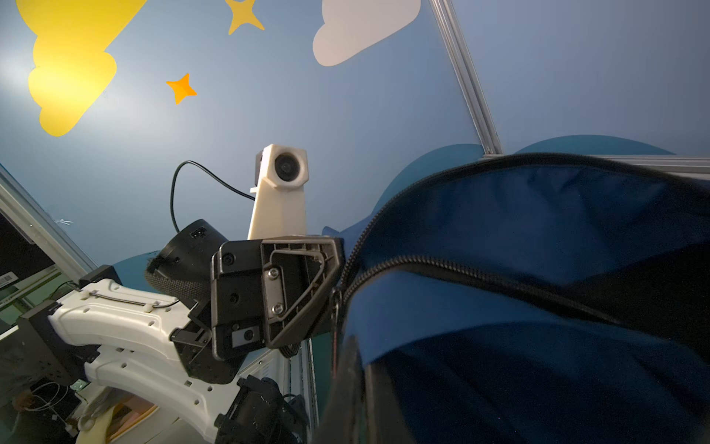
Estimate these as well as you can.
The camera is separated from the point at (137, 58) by 52 cm.
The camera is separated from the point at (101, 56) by 50 cm.
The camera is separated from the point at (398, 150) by 70 cm.
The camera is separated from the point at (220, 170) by 60 cm.
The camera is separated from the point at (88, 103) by 51 cm.
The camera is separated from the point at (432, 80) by 69 cm.
